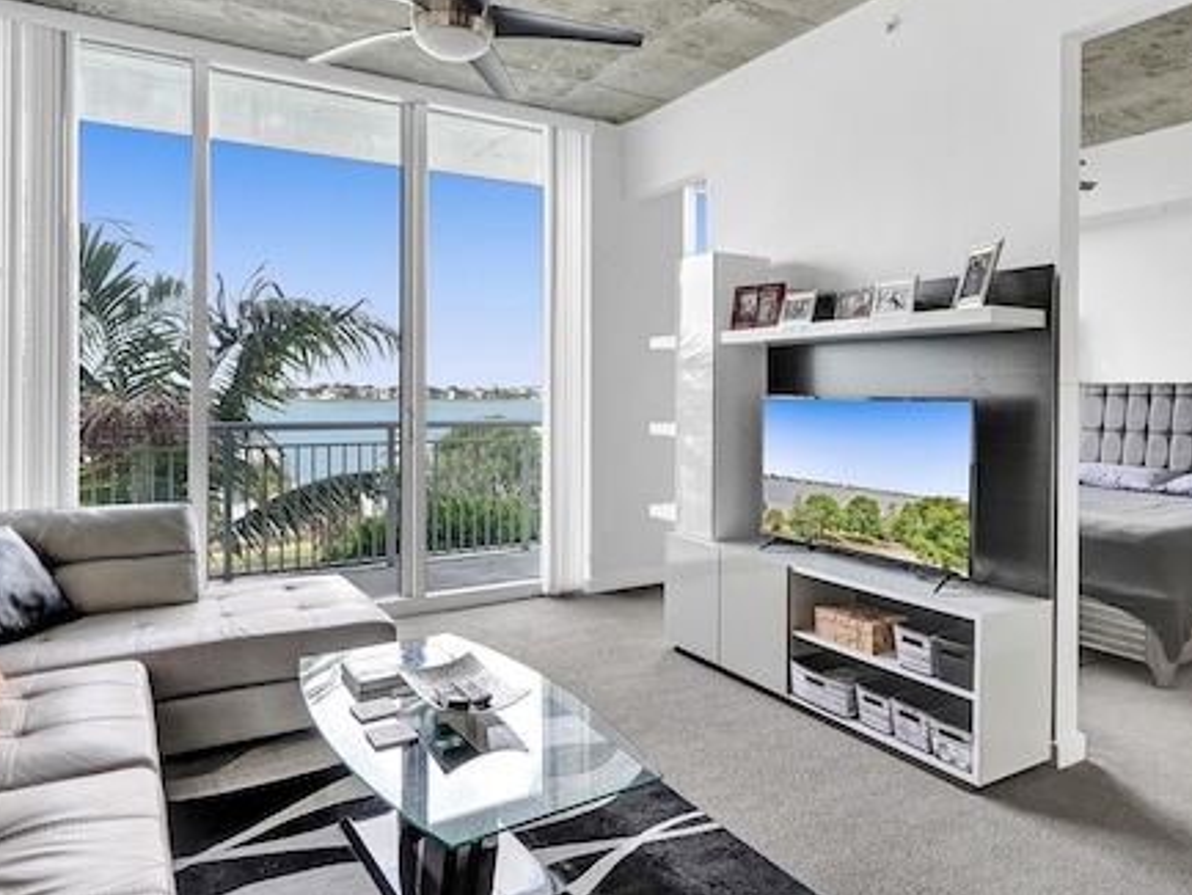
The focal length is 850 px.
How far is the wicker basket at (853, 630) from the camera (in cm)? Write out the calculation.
Edge pixels: (813, 617), (894, 638)
Physical size ≈ 30.8 cm
Size in pixels = sqrt((894 - 813)^2 + (638 - 617)^2) = 84 px
Distance = focal length * physical size / size in pixels = 850 * 30.8 / 84 = 311.7 cm
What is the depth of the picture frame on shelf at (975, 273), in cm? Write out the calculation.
Edge pixels: (988, 242), (965, 308)
Physical size ≈ 23.8 cm
Size in pixels = sqrt((988 - 965)^2 + (308 - 242)^2) = 70 px
Distance = focal length * physical size / size in pixels = 850 * 23.8 / 70 = 289.0 cm
